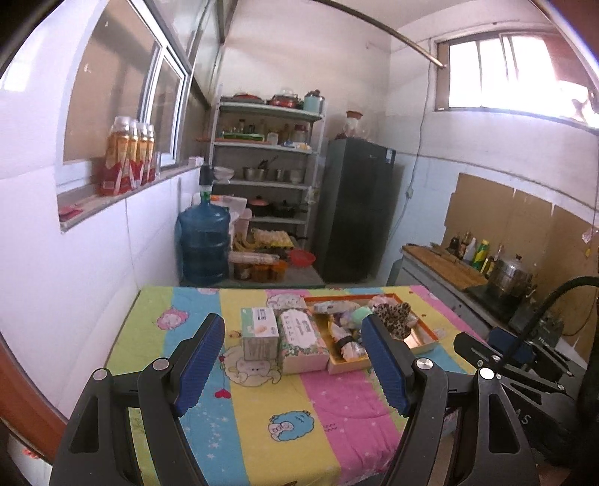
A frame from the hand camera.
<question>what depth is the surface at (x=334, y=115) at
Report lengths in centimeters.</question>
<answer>Maybe 223.2 centimeters.</answer>
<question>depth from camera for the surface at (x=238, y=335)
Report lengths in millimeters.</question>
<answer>469 millimeters or so.</answer>
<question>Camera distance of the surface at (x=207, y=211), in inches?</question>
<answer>Maybe 42.0 inches.</answer>
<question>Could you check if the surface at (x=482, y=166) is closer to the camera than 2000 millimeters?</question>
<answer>Yes.</answer>
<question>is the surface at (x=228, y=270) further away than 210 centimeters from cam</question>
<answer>No.</answer>
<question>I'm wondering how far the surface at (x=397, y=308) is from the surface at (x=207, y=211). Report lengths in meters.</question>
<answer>Roughly 0.945 meters in a straight line.</answer>
